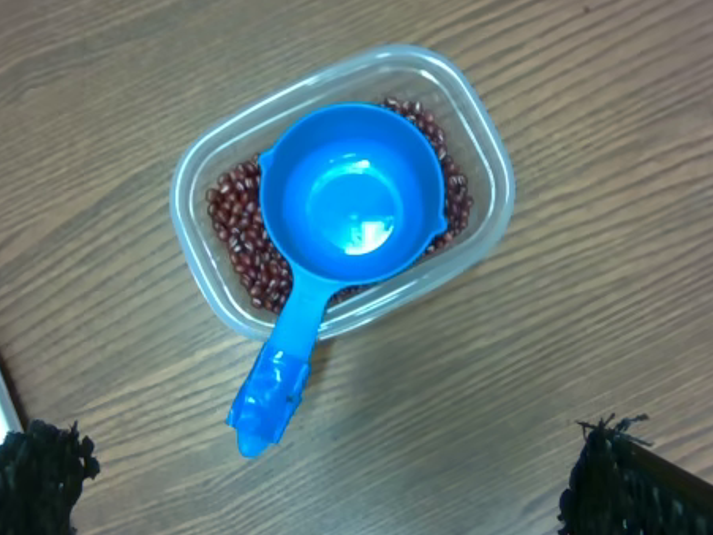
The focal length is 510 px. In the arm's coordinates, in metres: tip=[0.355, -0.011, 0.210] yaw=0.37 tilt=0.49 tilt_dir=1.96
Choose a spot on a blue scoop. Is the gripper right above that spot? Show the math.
Blue scoop: at (353, 187)
Spot straight below the gripper: (338, 348)
Offset right in the image: about 0.007 m
Offset up in the image: about 0.088 m
Image right, in the arm's axes = (cos(yaw), sin(yaw)) = (cos(0.37), sin(0.37)) = (0.932, 0.362)
Image up, in the arm's axes = (-sin(yaw), cos(yaw)) = (-0.362, 0.932)
Move = offset right * image right + offset up * image up = 0.007 * (0.932, 0.362) + 0.088 * (-0.362, 0.932) = (-0.025, 0.085) m
Target = tip + move = (0.355, -0.011) + (-0.025, 0.085) = (0.330, 0.074) m
Length of the move = sqrt((-0.025)^2 + 0.085^2) = 0.089 m
Lined up (within 0.02 m)? 0.089 >= 0.02, so no
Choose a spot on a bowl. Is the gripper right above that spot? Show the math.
Bowl: at (402, 72)
Spot straight below the gripper: (338, 348)
Offset right in the image: about 0.031 m
Offset up in the image: about 0.144 m
Image right, in the arm's axes = (cos(yaw), sin(yaw)) = (cos(0.37), sin(0.37)) = (0.932, 0.362)
Image up, in the arm's axes = (-sin(yaw), cos(yaw)) = (-0.362, 0.932)
Move = offset right * image right + offset up * image up = 0.031 * (0.932, 0.362) + 0.144 * (-0.362, 0.932) = (-0.023, 0.145) m
Target = tip + move = (0.355, -0.011) + (-0.023, 0.145) = (0.332, 0.134) m
Length of the move = sqrt((-0.023)^2 + 0.145^2) = 0.147 m
Lined up (within 0.02 m)? 0.147 >= 0.02, so no
